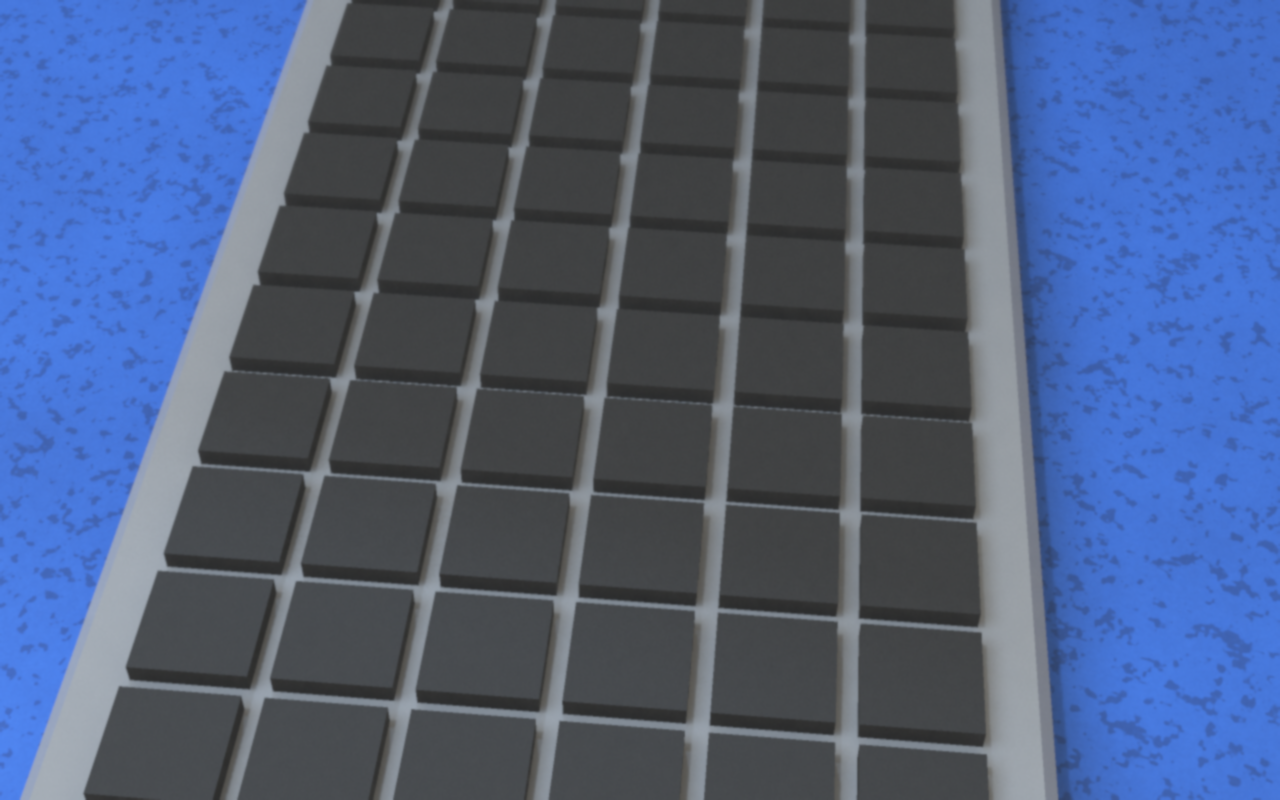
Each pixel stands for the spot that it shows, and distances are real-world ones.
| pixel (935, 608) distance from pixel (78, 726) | 11.3 cm |
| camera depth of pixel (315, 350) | 28.7 cm |
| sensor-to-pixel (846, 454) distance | 27.8 cm |
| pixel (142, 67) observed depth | 36.4 cm |
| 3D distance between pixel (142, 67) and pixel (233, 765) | 17.0 cm |
